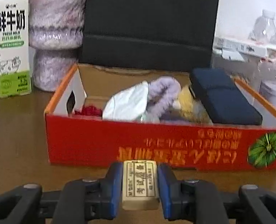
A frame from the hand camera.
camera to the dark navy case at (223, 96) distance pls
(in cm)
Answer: 35.8 centimetres
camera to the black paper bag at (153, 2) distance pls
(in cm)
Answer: 48.0 centimetres
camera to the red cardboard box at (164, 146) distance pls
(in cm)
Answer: 32.1 centimetres
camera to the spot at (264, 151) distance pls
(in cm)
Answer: 33.6 centimetres
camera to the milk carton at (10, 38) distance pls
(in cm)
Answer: 46.7 centimetres
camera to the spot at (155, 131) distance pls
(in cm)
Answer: 31.1 centimetres
